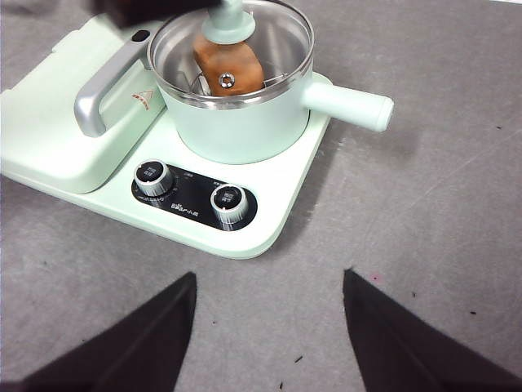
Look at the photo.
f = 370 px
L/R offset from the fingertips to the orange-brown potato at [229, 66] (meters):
left: 0.036
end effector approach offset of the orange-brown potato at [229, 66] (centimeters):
26.5
